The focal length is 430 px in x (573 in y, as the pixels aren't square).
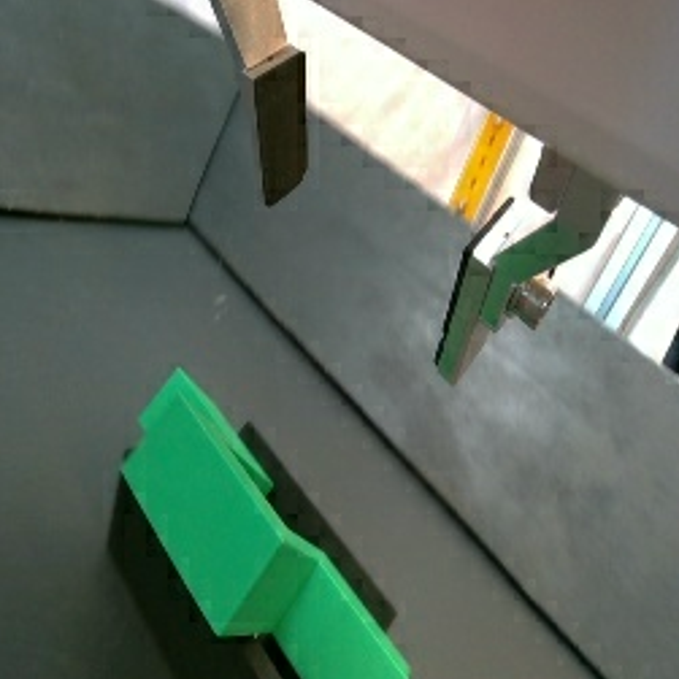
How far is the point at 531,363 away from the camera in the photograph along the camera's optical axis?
393mm

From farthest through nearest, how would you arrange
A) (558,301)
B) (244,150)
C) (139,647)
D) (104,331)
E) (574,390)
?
1. (244,150)
2. (558,301)
3. (574,390)
4. (104,331)
5. (139,647)

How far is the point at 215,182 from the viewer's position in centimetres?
52.7

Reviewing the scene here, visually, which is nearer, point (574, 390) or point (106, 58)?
point (574, 390)

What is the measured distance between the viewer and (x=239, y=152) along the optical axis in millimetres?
538

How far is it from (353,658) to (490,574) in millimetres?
200

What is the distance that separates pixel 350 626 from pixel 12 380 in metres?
0.228

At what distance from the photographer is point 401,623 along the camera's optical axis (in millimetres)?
261

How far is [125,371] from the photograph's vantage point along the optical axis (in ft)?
0.984

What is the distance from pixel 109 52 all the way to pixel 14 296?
0.799 ft

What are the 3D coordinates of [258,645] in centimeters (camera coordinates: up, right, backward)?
(-8.7, -3.1, -15.9)

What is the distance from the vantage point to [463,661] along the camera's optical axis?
0.859 feet

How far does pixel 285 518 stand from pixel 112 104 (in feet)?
1.271

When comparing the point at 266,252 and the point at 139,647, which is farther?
the point at 266,252

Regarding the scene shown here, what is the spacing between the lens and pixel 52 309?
30.9cm

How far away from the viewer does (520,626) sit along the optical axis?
30.6 centimetres

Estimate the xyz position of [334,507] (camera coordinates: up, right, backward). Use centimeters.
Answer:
(-9.0, -0.4, -30.3)

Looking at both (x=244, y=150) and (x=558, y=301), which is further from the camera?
(x=244, y=150)

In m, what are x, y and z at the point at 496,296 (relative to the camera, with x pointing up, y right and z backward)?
(0.008, 0.039, -0.106)

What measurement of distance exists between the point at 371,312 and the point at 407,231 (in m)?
0.085

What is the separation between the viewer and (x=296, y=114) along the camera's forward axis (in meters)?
0.149

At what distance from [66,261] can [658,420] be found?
20.34 inches

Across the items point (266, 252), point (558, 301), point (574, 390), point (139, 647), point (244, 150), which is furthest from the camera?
point (244, 150)
